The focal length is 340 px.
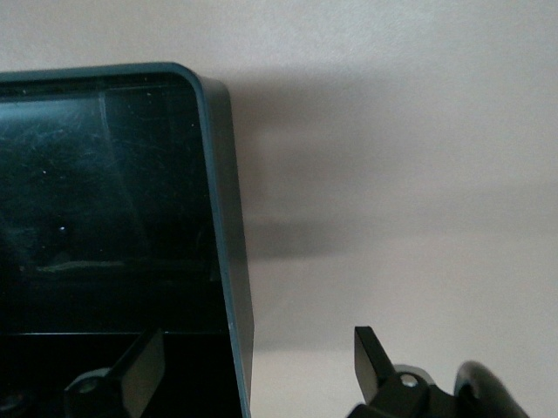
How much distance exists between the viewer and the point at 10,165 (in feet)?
0.865

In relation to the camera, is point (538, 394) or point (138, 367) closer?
point (138, 367)

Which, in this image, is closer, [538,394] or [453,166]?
[453,166]

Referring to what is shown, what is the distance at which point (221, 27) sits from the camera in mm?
221

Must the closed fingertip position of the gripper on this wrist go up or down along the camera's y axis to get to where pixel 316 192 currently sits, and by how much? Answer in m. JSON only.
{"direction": "up", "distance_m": 0.073}

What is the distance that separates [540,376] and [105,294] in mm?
421

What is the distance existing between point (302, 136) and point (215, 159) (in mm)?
109

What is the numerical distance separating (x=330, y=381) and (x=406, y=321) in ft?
0.336

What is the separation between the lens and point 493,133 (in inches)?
9.44

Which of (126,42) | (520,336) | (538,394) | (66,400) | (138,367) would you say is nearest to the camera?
(66,400)

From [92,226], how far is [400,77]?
26.7cm

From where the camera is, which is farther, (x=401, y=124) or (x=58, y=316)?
(x=58, y=316)

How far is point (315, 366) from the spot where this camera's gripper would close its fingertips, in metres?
0.198

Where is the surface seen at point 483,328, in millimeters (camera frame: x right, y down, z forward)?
(185, 109, 306)

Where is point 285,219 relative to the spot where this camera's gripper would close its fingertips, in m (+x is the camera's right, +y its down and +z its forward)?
(0.014, -0.052, 0.109)

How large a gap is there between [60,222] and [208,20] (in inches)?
7.97

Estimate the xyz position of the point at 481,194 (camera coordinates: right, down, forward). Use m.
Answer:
(0.154, -0.012, 0.258)

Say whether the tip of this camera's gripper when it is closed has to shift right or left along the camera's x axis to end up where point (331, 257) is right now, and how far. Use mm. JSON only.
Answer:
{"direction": "right", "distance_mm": 53}

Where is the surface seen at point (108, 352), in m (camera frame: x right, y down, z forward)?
(-0.154, 0.127, 0.298)

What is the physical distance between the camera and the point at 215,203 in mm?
155

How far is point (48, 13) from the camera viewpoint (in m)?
0.223

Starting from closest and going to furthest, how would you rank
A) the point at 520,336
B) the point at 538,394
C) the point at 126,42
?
the point at 126,42 → the point at 520,336 → the point at 538,394

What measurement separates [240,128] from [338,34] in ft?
0.302

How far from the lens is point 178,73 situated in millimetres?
134

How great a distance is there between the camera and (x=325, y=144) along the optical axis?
0.815 ft

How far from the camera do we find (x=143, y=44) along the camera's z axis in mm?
227

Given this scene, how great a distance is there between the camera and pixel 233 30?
0.222 metres
